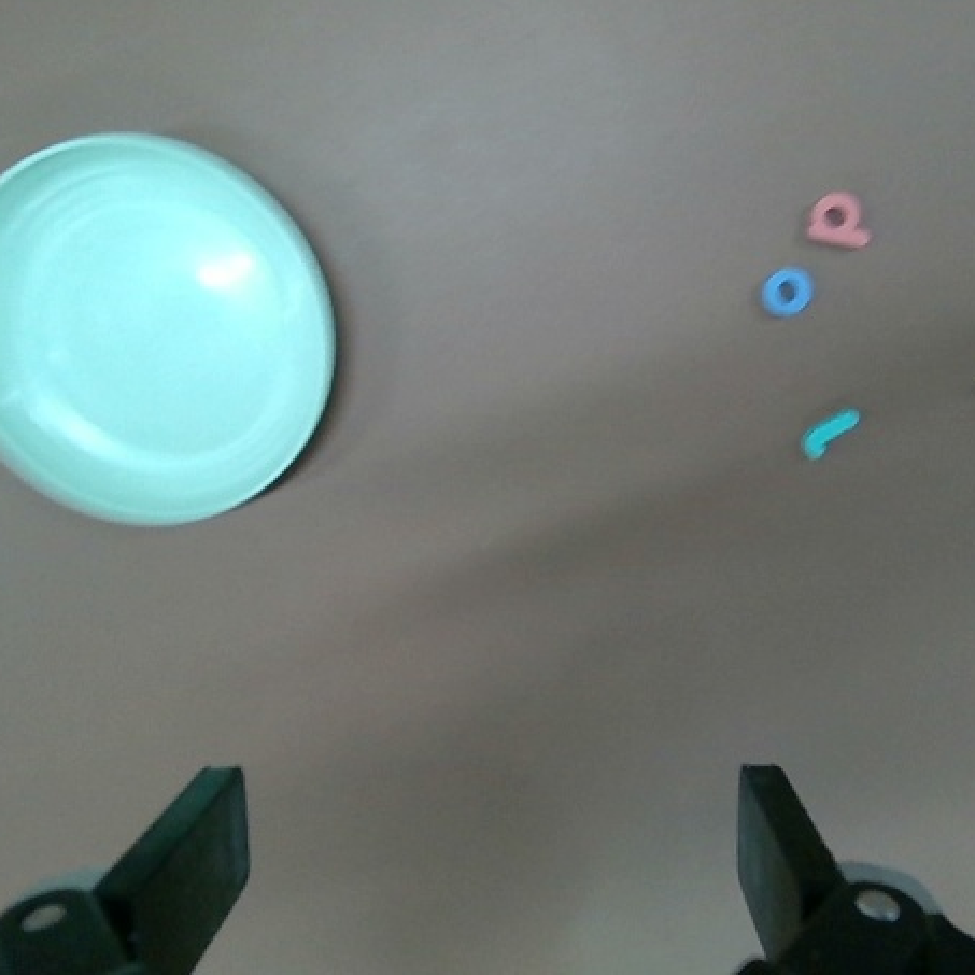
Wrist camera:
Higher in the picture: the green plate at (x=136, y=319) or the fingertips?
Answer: the green plate at (x=136, y=319)
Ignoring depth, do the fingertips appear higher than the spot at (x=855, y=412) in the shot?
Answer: no
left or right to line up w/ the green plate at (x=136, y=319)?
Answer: left
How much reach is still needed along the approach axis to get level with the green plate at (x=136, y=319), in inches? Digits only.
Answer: 11.5
